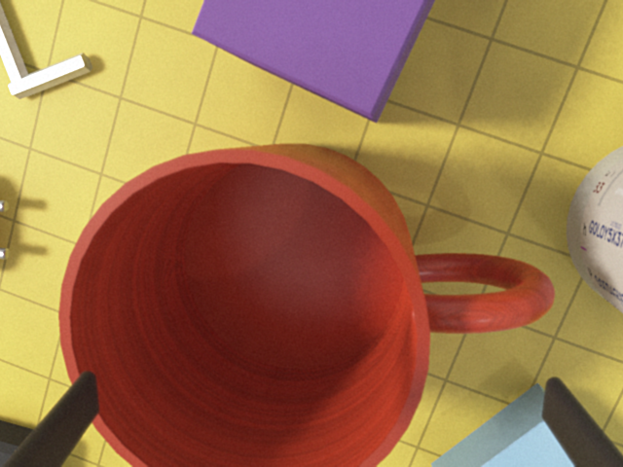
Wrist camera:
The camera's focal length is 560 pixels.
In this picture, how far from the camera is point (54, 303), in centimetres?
Approximately 23.4 centimetres.
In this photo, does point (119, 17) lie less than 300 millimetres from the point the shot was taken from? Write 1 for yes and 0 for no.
1
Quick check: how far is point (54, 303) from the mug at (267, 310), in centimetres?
approx 9.2 centimetres
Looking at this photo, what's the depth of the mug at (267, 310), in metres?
0.218 metres, roughly.
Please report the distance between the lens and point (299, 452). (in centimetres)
Estimated at 15.9 centimetres.
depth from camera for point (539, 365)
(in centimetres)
It's roughly 21.1 centimetres from the lens.
